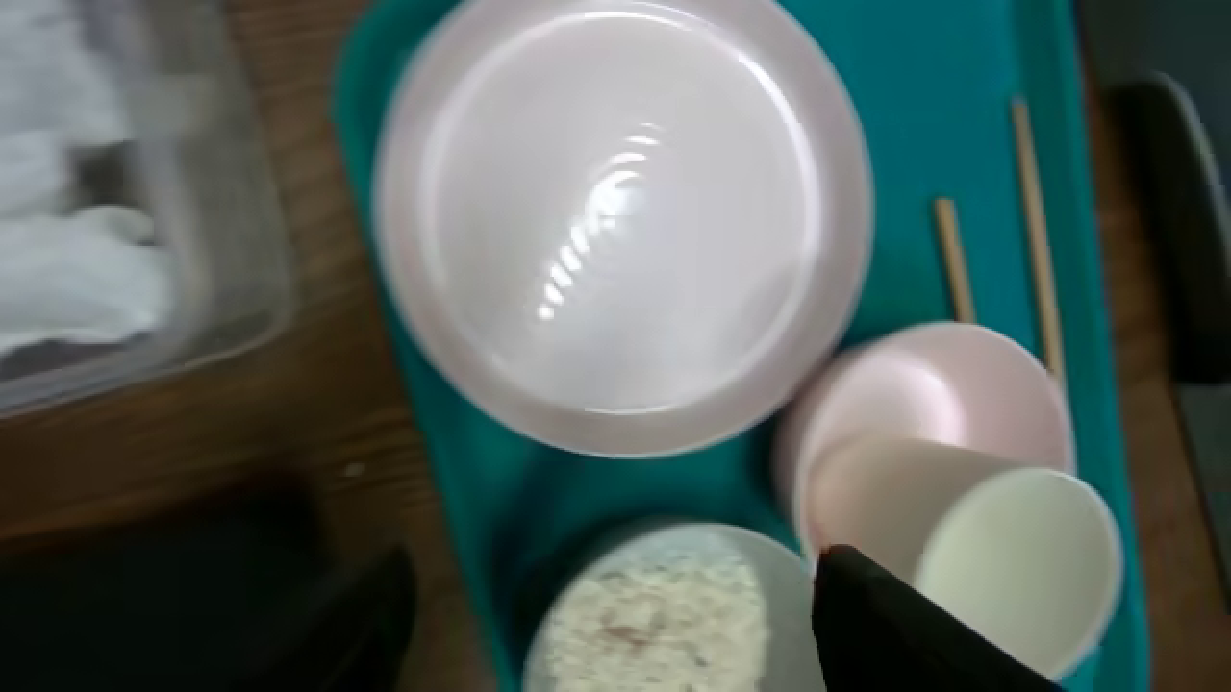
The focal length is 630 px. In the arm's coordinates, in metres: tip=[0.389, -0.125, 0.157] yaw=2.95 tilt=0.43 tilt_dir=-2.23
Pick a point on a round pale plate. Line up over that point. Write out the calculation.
Round pale plate: pixel (626, 183)
Where the gripper would land: (538, 405)
Error right in the picture ≈ 0.035 m
Error up in the picture ≈ 0.087 m
Picture right, in the arm's axes = (cos(yaw), sin(yaw)) = (cos(2.95), sin(2.95)) = (-0.982, 0.190)
Picture up, in the arm's axes = (-sin(yaw), cos(yaw)) = (-0.190, -0.982)
Move = error right * picture right + error up * picture up = 0.035 * (-0.982, 0.190) + 0.087 * (-0.190, -0.982) = (-0.051, -0.079) m
Target = tip + move = (0.389, -0.125) + (-0.051, -0.079) = (0.338, -0.204) m
Length of the move = sqrt((-0.051)^2 + (-0.079)^2) = 0.094 m
Already lined up (within 0.02 m)? 0.094 >= 0.02, so no
